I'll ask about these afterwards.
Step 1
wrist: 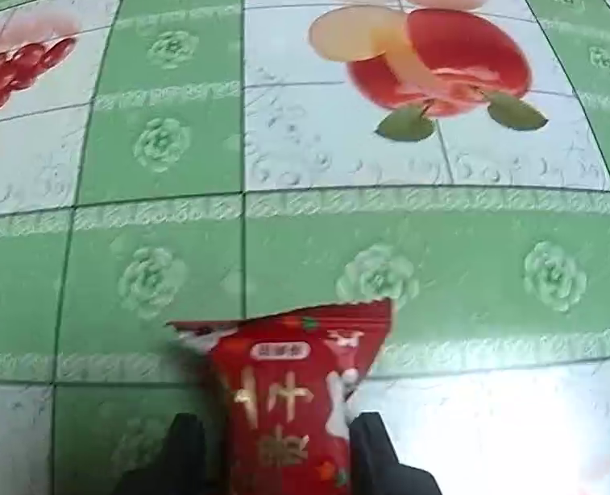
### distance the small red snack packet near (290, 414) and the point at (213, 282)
0.055 meters

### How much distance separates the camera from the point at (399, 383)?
0.129 meters

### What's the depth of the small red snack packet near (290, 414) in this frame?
0.100 meters

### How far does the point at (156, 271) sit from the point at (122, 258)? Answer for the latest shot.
0.013 meters

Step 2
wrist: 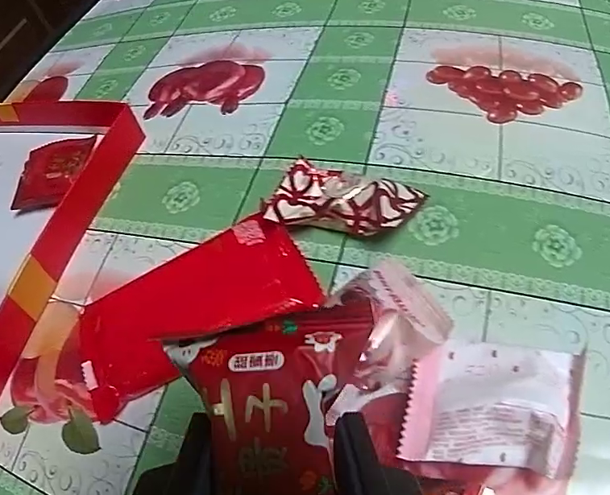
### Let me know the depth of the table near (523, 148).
0.237 meters

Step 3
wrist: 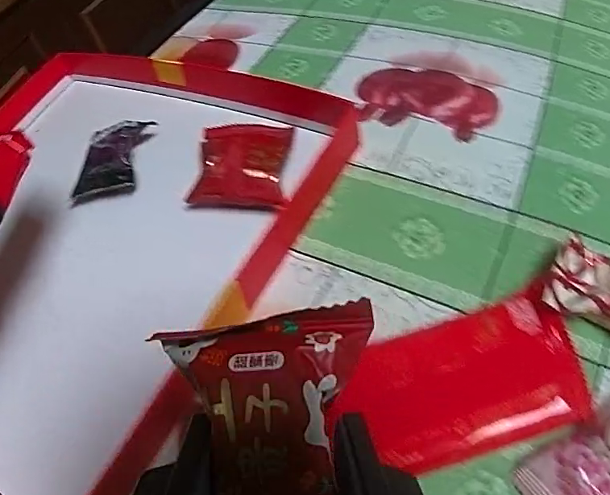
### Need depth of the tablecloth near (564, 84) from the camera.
0.267 meters

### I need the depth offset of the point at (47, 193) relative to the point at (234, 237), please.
0.045 meters

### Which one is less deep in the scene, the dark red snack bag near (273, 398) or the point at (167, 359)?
the dark red snack bag near (273, 398)

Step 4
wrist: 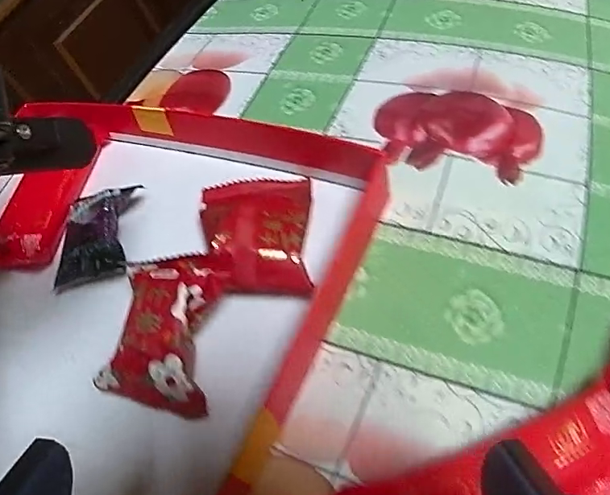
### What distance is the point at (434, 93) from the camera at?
0.255 meters

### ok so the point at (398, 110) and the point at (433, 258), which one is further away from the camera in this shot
the point at (398, 110)

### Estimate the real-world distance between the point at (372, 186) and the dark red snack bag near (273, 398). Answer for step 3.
0.168 meters

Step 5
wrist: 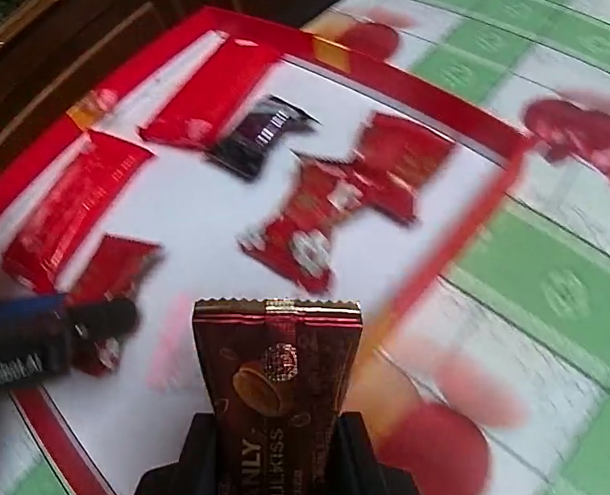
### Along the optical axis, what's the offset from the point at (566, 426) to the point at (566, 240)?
0.045 meters

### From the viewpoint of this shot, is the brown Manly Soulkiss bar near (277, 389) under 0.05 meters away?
nope

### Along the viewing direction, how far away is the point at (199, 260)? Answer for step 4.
0.191 meters

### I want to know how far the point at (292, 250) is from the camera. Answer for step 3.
0.235 meters

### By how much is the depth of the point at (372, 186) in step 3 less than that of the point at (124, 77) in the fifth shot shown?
0.077 meters

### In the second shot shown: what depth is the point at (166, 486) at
0.083 meters

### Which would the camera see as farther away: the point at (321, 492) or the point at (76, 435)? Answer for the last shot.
the point at (76, 435)

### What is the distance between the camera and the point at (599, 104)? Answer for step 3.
0.253 meters

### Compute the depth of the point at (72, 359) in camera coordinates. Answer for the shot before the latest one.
0.208 meters

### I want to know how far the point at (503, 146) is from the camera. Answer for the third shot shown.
0.247 meters

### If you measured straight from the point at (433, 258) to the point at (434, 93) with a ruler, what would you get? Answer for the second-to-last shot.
0.105 meters

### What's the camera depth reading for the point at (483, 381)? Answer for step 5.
0.192 meters

